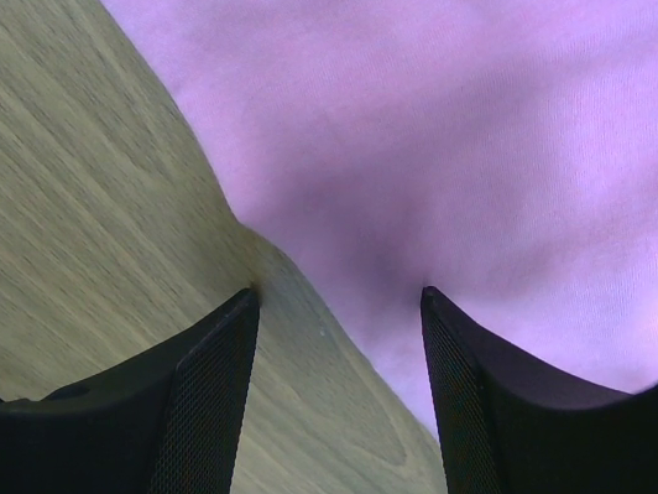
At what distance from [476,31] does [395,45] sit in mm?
19

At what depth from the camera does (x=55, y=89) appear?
0.12 meters

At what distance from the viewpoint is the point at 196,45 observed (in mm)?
111

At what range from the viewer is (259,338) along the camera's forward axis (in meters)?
0.16

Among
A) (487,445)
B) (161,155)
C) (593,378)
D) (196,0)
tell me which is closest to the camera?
(487,445)

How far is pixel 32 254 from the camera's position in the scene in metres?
0.15

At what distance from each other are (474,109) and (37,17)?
0.10 metres

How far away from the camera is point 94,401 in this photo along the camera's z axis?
71mm

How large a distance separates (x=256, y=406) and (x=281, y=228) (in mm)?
80

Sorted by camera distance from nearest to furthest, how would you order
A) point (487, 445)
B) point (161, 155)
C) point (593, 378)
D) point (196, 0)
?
point (487, 445) < point (196, 0) < point (161, 155) < point (593, 378)

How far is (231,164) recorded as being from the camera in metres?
0.13

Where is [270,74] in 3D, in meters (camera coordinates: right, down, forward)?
(-0.014, -0.041, 0.114)

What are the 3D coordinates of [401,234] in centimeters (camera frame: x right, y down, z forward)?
(2.1, -0.4, 13.8)

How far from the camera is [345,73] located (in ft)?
0.37

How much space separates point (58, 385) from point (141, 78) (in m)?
0.12

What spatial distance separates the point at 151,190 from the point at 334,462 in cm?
13.6

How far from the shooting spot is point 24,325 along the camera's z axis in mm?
164

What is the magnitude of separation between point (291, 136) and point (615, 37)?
3.12 inches

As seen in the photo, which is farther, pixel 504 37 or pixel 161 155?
pixel 161 155

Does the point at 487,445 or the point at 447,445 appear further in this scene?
the point at 447,445

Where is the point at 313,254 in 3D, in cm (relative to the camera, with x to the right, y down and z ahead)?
(-0.4, 0.2, 14.3)

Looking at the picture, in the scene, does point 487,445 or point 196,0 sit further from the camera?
point 196,0

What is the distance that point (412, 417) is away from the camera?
0.19 m
